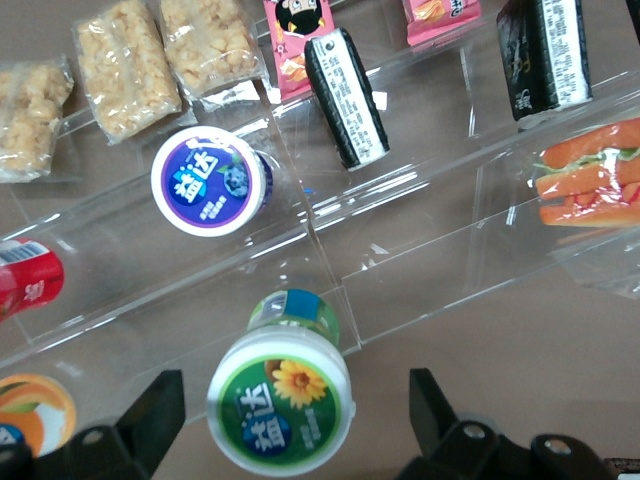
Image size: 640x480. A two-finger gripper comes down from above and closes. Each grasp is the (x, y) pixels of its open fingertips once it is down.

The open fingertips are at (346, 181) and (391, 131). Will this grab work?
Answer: Yes

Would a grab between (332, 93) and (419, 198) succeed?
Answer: No

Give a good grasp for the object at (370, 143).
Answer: [[304, 126], [384, 93]]

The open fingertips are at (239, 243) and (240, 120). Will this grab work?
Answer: Yes

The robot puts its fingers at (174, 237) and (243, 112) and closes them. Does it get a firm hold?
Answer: Yes

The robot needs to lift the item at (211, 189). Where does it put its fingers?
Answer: [[218, 248], [224, 114]]

